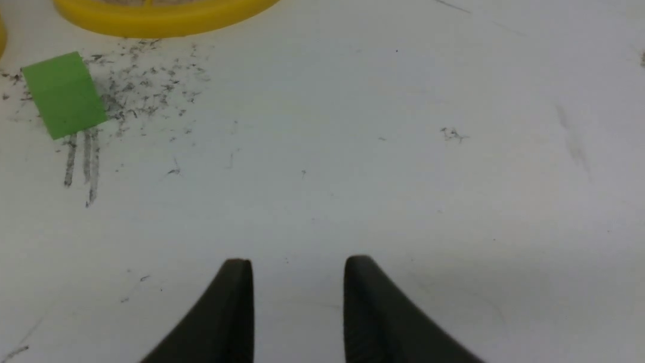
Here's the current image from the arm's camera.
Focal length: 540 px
(1) How wide is the green cube, for grasping purposes?
Solution: 3 cm
